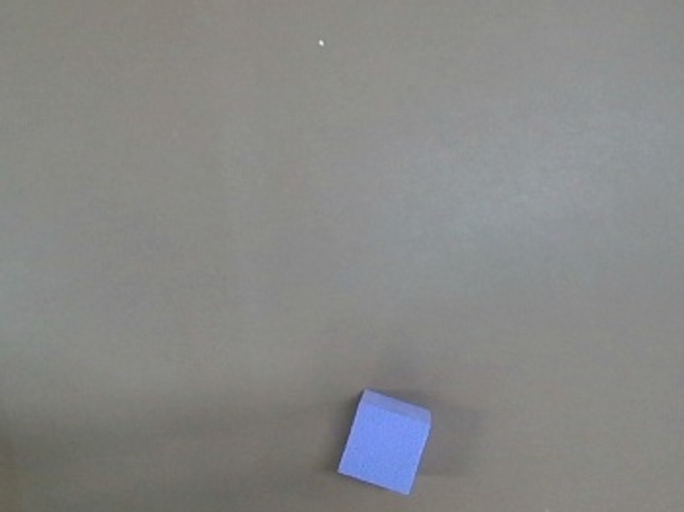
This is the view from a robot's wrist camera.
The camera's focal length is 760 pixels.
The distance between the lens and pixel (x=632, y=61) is six hundred thirty millimetres.
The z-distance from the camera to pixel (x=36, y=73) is six hundred eighty-seven millimetres.
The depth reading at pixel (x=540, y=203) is six hundred thirty-eight millimetres.
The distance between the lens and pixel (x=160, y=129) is six hundred seventy-five millimetres.
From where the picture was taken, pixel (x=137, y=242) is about six hundred seventy-six millimetres away.
